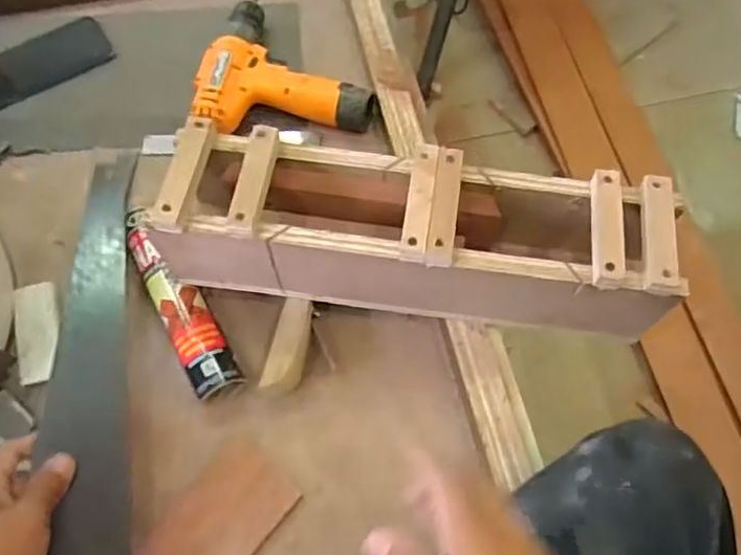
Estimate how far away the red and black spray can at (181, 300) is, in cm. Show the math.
Opposite edges: (131, 210), (222, 391)
True size ≈ 19.9 cm
Size in pixels = √((222 - 131)² + (391 - 210)²) = 203 px
Focal length ≈ 640 px
Depth = focal length × true size / size in pixels = 640 × 19.9 / 203 = 62.7 cm
